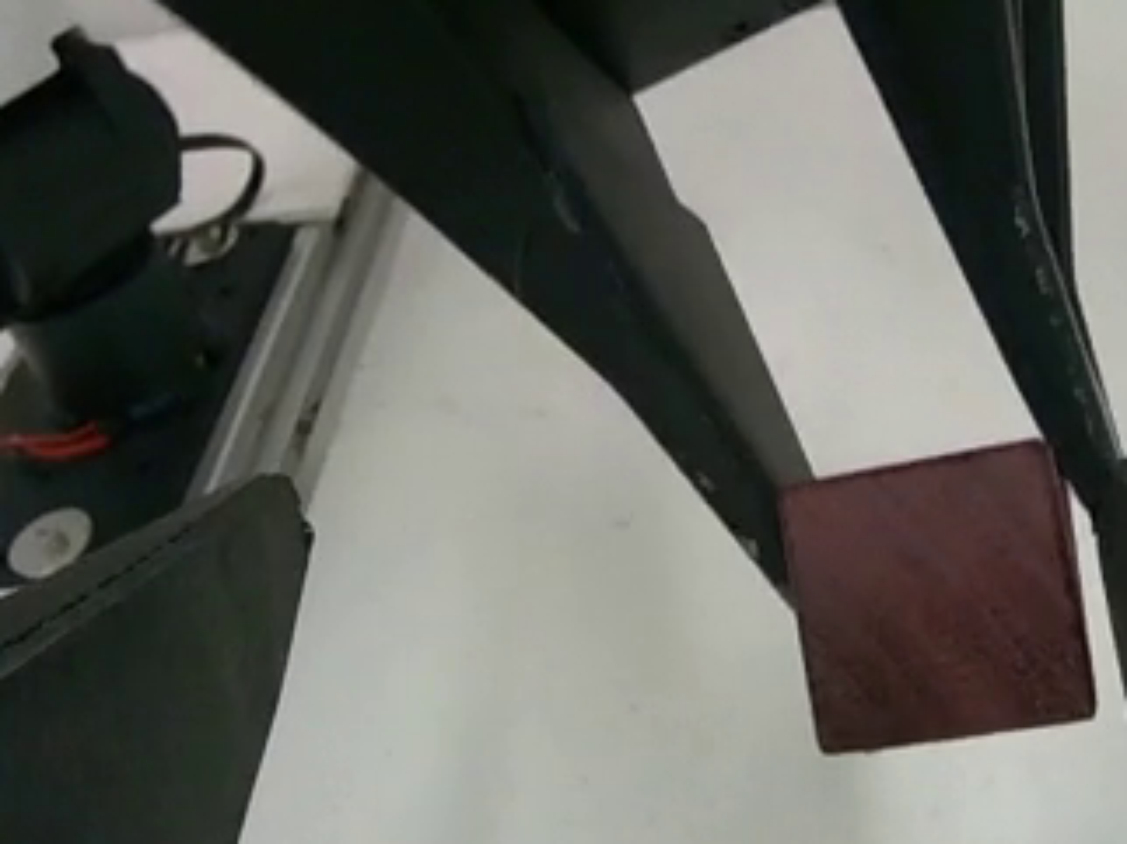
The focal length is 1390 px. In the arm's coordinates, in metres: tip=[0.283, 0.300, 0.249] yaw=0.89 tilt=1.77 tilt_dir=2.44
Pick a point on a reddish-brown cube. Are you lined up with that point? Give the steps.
Reddish-brown cube: pixel (932, 569)
Going straight down, the gripper lands: below the picture
Error right in the picture ≈ 0.024 m
Error up in the picture ≈ -0.005 m, ignoring height (the point only appears above the landing spot because of the viewpoint)
Picture right, in the arm's axes = (cos(yaw), sin(yaw)) = (cos(0.89), sin(0.89)) = (0.629, 0.777)
Picture up, in the arm's axes = (-sin(yaw), cos(yaw)) = (-0.777, 0.629)
Move = error right * picture right + error up * picture up = 0.024 * (0.629, 0.777) + (-0.005) * (-0.777, 0.629) = (0.019, 0.016) m
Target = tip + move = (0.283, 0.300) + (0.019, 0.016) = (0.302, 0.316) m
Length of the move = sqrt(0.019^2 + 0.016^2) = 0.025 m
Lined up (within 0.02 m)? 0.025 >= 0.02, so no
